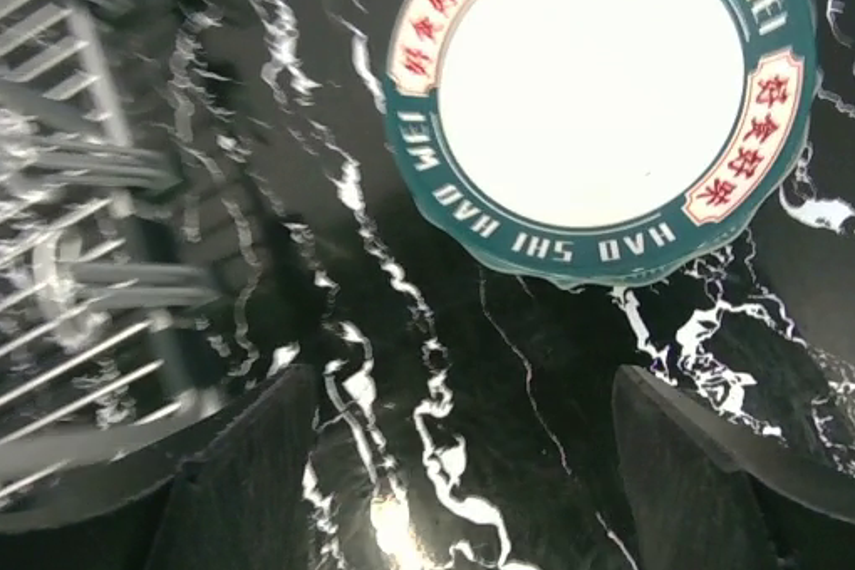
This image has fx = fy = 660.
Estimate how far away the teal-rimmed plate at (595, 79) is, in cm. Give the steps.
Actual span: about 20.3 cm
Edge pixels: (383, 88), (817, 88)
Apparent span = 817 - 383 = 434 px
Distance = focal length * actual span / apparent span = 660 * 20.3 / 434 = 30.9 cm
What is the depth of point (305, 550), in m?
0.346
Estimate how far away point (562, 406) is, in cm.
32.6
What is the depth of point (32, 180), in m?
0.269
